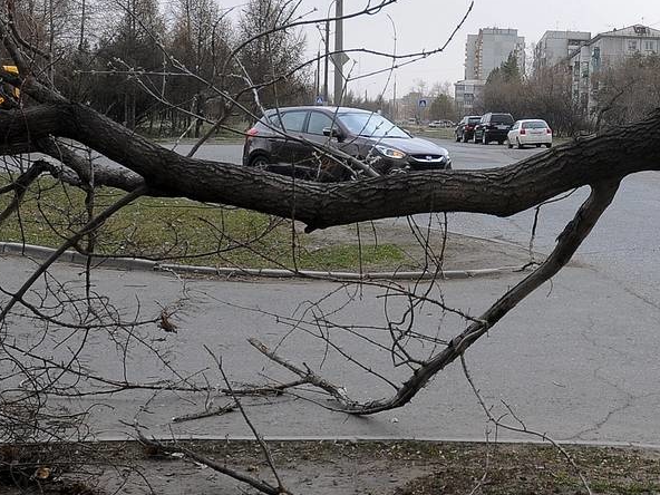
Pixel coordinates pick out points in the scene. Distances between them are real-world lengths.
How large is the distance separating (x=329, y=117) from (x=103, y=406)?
237 centimetres

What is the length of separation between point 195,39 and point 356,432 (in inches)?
86.4

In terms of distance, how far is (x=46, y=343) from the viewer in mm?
7797

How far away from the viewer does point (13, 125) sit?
4.13 meters

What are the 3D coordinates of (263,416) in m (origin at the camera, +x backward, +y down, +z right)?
(-6.07, 0.94, -0.36)

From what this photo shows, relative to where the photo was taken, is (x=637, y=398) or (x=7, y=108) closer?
(x=7, y=108)

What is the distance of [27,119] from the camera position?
4.15 meters

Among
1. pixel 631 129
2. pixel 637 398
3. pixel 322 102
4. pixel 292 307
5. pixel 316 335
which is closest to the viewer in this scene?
pixel 631 129

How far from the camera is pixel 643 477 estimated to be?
4718 mm

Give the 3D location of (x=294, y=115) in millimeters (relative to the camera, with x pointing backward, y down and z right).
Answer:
(-6675, -816, -211)

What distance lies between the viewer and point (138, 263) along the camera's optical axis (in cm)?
1117

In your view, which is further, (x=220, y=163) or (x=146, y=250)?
(x=146, y=250)

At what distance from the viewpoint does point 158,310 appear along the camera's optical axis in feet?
30.2

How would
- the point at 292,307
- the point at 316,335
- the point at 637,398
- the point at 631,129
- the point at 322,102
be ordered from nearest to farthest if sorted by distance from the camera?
the point at 631,129 → the point at 322,102 → the point at 637,398 → the point at 316,335 → the point at 292,307

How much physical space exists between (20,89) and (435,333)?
471cm

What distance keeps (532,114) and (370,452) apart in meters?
47.5

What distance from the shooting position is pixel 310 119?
6.38 metres

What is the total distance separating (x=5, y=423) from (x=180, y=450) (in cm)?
80

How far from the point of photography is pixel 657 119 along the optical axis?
376cm

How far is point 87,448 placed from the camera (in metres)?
5.44

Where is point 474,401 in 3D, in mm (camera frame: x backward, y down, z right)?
(-6401, 928, 867)

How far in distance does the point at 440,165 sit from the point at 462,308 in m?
9.82

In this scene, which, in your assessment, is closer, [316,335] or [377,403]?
[377,403]
